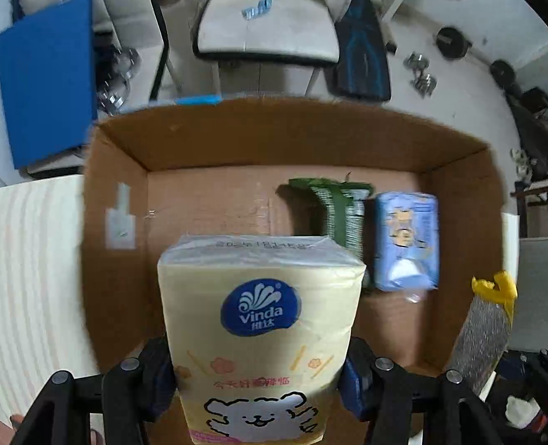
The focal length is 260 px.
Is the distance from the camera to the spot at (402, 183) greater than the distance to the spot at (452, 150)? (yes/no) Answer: yes
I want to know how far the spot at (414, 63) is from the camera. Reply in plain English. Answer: The camera sees the spot at (414, 63) at a depth of 1067mm.
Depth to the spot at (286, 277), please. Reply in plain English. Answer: From where the picture was taken, the spot at (286, 277) is about 69mm away.
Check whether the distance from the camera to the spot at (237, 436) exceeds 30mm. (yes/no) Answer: yes
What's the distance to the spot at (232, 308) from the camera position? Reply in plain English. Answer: The spot at (232, 308) is at a depth of 69mm.
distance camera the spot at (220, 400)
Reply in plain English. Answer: From the look of it, the spot at (220, 400) is 73mm from the camera.
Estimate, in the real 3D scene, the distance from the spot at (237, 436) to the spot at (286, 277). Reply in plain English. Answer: The real-world distance between the spot at (237, 436) and the spot at (286, 277) is approximately 74mm.
